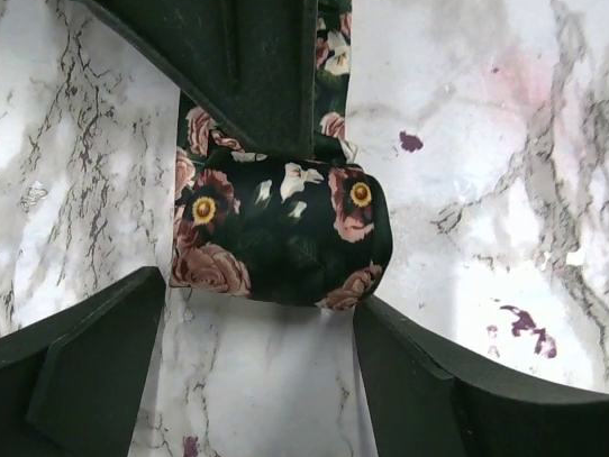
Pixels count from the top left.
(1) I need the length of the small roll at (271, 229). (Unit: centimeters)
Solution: 6 cm
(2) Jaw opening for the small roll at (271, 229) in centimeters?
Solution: 4 cm
